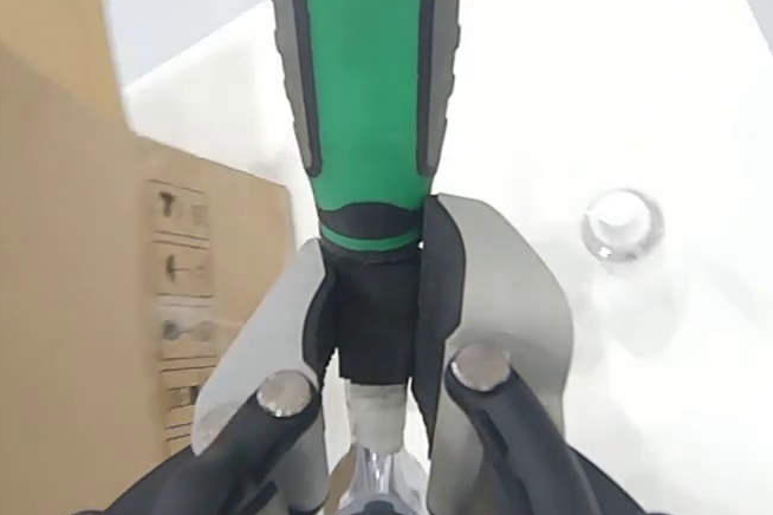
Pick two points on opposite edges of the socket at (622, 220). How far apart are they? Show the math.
Physical size ≈ 3.7 cm
Endpoints: (622, 188), (622, 262)
Size in pixels = 262 - 188 = 74 px
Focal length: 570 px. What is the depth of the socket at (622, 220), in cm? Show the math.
Distance from the camera = focal length · physical size / size in pixels = 570 · 3.7 / 74 = 28.5 cm
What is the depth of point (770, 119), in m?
0.34
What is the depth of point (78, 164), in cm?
26.7
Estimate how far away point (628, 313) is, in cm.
36.1
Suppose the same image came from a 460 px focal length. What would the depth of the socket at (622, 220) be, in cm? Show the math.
Distance from the camera = focal length · physical size / size in pixels = 460 · 3.7 / 74 = 23.0 cm
